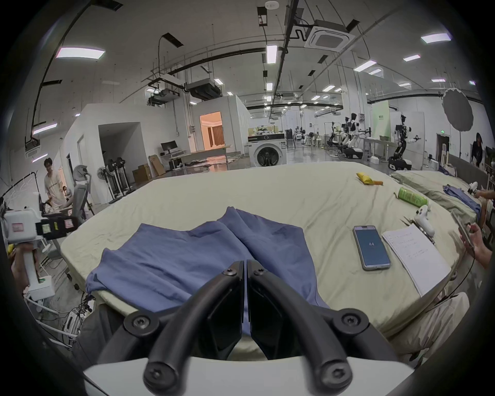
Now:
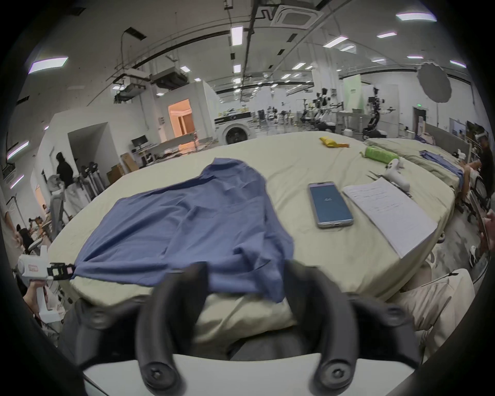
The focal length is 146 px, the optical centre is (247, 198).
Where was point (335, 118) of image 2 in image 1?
[362, 144]
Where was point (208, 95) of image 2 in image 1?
[240, 110]
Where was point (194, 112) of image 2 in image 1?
[224, 124]
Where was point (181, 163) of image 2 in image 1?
[219, 180]
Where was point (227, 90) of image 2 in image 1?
[257, 107]
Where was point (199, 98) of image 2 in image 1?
[231, 112]
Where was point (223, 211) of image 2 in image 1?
[282, 247]
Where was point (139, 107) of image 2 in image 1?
[171, 112]
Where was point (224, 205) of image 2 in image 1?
[282, 240]
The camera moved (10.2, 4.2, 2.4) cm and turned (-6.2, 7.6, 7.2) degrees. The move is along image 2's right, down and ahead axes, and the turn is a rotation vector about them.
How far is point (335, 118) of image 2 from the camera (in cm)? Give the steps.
In image 1: (362, 144)
Lens distortion: too large to triangulate
Depth by eye ≈ 453.2 cm
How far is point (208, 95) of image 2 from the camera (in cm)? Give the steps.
In image 1: (240, 110)
Lens distortion: too large to triangulate
Depth by eye ≈ 609.2 cm
